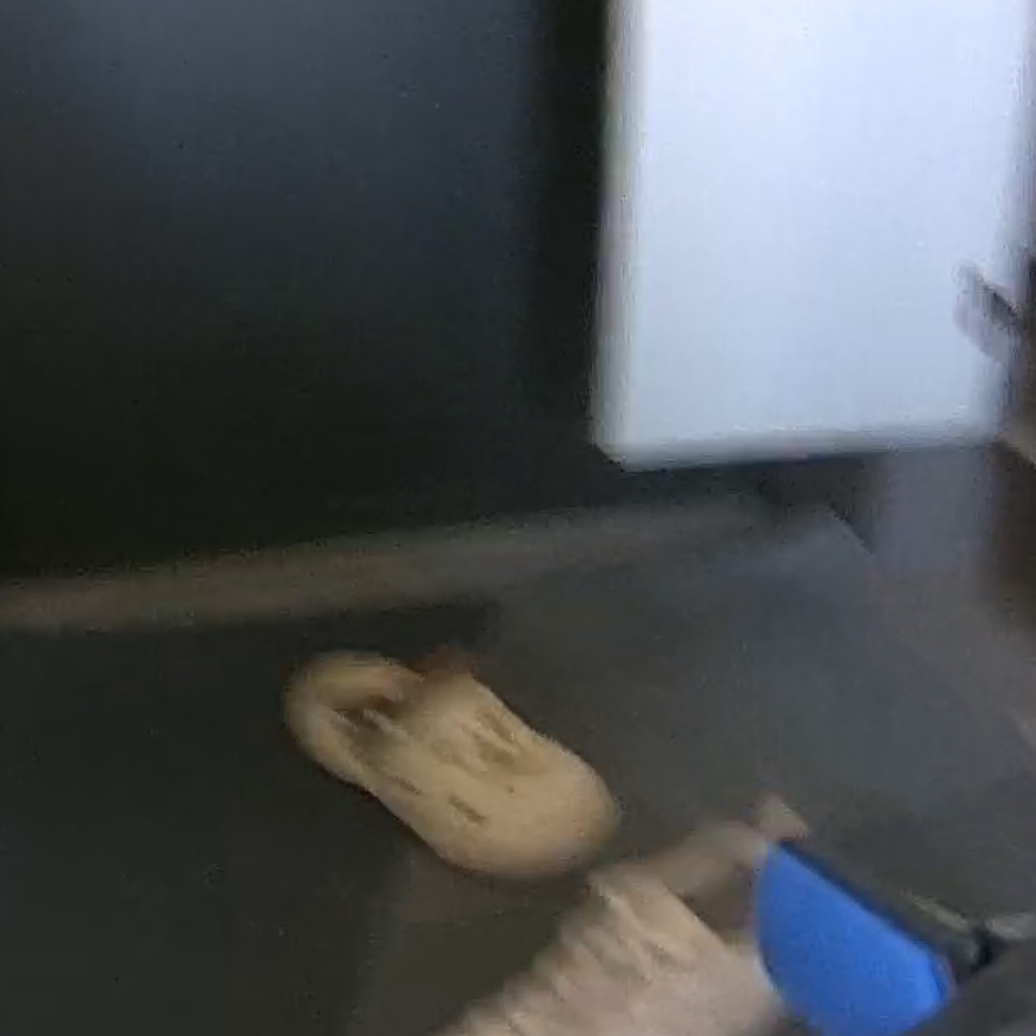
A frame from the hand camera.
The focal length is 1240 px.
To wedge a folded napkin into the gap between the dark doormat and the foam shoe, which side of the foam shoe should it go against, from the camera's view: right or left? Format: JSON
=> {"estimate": "left"}
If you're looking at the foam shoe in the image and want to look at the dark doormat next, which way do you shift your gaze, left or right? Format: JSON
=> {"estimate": "left"}
